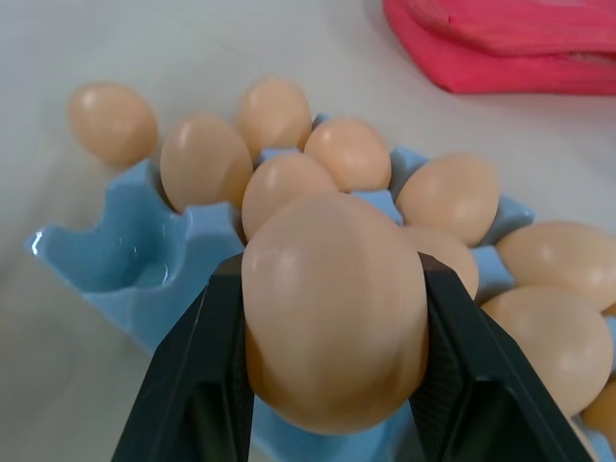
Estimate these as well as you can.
I'd like the distance from the camera to the surface at (223, 133). -> 6.8 inches
the camera and the held egg seen at (332, 308) less than 5.3 inches apart? -> yep
Compare the depth of the surface at (149, 277) and the surface at (568, 265). Which is farther? -> the surface at (149, 277)
